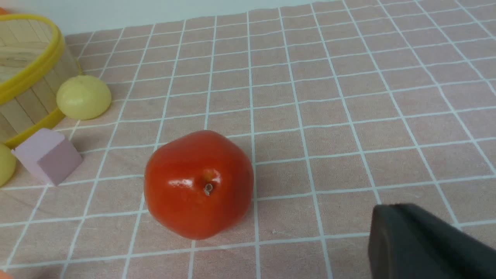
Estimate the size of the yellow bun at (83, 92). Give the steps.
Physical size ≈ 4.9 cm
Opposite edges: (83, 74), (83, 120)
Size in pixels = 120 − 74 = 46 px
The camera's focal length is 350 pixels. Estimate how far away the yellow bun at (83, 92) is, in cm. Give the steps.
Depth = focal length × physical size / size in pixels = 350 × 4.9 / 46 = 37.3 cm
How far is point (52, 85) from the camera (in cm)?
37.7
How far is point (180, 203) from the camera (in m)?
0.222
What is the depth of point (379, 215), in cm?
10.0
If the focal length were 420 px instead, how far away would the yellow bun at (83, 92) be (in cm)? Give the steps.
Depth = focal length × physical size / size in pixels = 420 × 4.9 / 46 = 44.7 cm
